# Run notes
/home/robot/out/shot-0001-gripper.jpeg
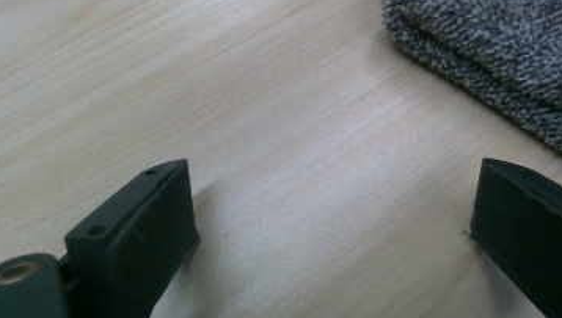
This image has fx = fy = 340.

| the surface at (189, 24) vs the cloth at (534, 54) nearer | The cloth at (534, 54). |
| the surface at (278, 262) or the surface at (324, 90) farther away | The surface at (324, 90). |
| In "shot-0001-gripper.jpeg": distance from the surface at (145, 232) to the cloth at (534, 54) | 0.120 m. |
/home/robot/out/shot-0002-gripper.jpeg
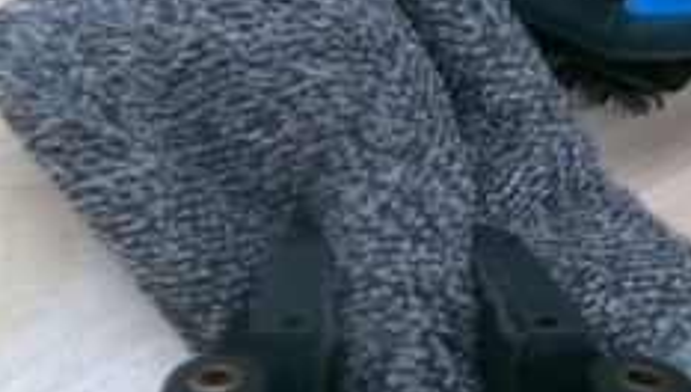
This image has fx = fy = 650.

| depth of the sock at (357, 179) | 0.089 m. |
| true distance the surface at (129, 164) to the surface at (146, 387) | 0.046 m. |
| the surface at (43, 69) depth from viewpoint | 0.088 m. |
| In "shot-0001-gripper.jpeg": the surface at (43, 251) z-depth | 0.104 m. |
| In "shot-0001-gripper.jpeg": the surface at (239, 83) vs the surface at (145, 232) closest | The surface at (145, 232). |
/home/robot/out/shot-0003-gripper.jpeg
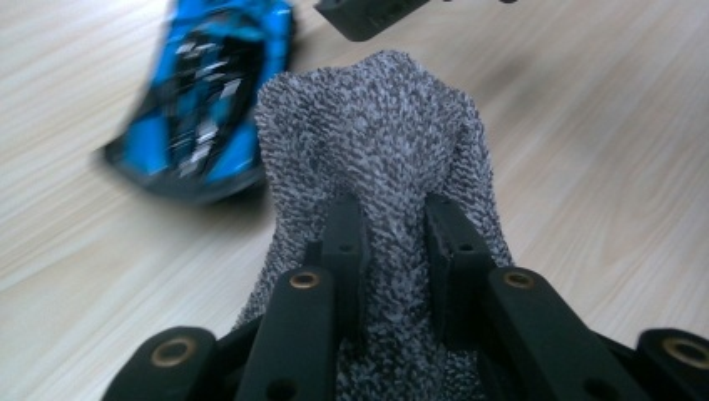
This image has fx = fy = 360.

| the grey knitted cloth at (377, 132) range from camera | 0.083 m. |
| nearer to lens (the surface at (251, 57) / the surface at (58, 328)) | The surface at (58, 328). |
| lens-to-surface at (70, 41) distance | 0.206 m. |
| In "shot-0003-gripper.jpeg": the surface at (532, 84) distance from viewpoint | 0.239 m. |
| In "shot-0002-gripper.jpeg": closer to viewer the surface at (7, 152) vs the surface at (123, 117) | The surface at (123, 117). |
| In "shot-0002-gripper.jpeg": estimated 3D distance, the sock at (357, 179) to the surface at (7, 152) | 0.082 m. |
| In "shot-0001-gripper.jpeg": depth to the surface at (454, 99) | 0.117 m. |
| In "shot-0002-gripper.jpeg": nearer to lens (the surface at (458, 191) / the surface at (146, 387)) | The surface at (458, 191). |
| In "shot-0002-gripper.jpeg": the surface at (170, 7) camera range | 0.093 m. |
